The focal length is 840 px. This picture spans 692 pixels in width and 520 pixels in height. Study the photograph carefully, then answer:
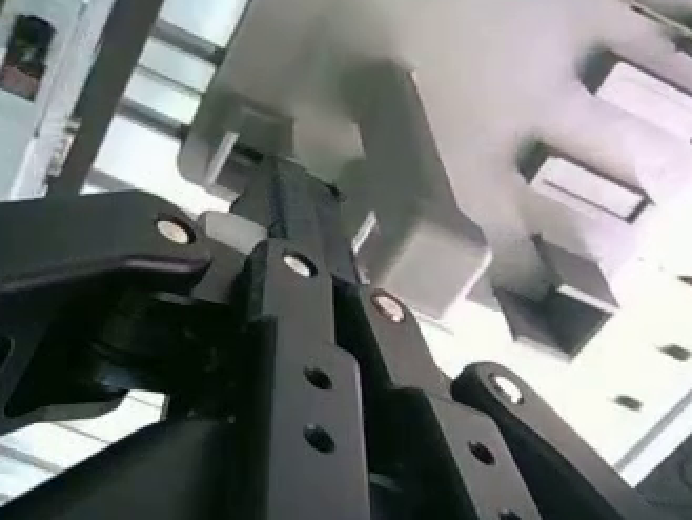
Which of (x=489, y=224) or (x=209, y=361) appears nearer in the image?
(x=209, y=361)

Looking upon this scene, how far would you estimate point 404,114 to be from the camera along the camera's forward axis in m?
0.32

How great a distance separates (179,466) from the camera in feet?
0.27

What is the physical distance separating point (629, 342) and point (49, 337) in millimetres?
403

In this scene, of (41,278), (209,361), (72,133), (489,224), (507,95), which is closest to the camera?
(41,278)

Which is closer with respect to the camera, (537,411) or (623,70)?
(537,411)

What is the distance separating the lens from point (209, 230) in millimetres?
132

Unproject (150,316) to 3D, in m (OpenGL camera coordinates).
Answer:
(-0.026, -0.008, -0.110)

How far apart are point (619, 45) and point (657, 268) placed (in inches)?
5.01

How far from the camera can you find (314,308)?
0.377 ft

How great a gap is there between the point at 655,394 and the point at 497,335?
10.0cm

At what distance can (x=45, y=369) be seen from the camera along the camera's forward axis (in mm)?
105

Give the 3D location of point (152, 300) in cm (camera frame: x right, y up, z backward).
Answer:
(-2.6, -0.5, -10.9)

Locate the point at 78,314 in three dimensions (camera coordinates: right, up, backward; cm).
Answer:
(-3.4, -0.7, -10.4)

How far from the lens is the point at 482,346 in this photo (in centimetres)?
45.5

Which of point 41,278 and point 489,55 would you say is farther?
point 489,55

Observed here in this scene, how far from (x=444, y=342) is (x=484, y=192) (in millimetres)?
94

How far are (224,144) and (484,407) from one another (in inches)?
9.05

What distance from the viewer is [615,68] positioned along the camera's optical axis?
355mm

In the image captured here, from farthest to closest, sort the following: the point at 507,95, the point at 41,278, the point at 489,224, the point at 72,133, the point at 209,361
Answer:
the point at 489,224
the point at 507,95
the point at 72,133
the point at 209,361
the point at 41,278

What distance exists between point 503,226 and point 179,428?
1.087 ft

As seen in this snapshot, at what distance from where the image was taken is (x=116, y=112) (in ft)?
1.20

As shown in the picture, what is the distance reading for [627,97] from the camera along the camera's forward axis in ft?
1.20
